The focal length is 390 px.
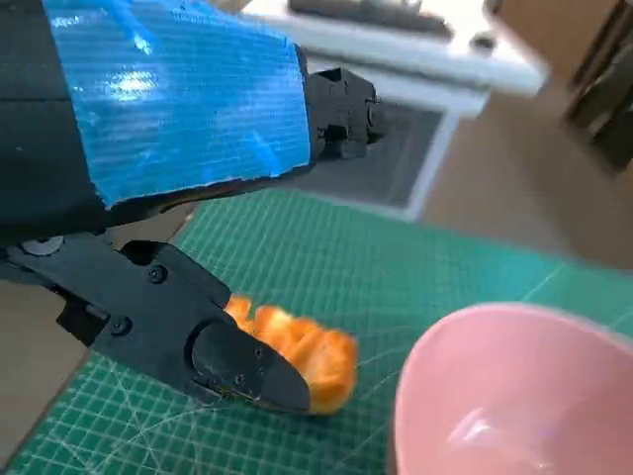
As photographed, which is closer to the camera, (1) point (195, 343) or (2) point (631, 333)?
(1) point (195, 343)

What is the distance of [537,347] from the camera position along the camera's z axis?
0.24 metres

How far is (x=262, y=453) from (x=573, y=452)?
0.19 metres

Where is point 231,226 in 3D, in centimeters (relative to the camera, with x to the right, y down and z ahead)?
(-8.3, -1.4, 38.8)

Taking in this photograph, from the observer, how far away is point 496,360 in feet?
0.80

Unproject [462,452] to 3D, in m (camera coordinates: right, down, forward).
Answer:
(0.092, 0.134, 0.242)

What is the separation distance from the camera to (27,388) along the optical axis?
0.798ft

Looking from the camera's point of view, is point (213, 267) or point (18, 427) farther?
point (213, 267)

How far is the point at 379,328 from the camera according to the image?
322 mm

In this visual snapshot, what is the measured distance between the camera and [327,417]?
26.0 centimetres

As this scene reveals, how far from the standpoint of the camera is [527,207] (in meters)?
1.66

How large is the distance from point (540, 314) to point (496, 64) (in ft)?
2.23

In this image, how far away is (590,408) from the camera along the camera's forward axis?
235 millimetres

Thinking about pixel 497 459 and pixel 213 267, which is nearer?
pixel 497 459

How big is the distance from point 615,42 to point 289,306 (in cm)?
316.3

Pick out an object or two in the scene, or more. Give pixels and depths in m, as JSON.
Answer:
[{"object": "croissant", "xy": [302, 355], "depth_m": 0.239}, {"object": "bowl", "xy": [515, 397], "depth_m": 0.252}]

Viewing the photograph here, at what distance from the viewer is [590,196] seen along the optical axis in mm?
1828

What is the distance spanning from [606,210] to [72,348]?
2.12m
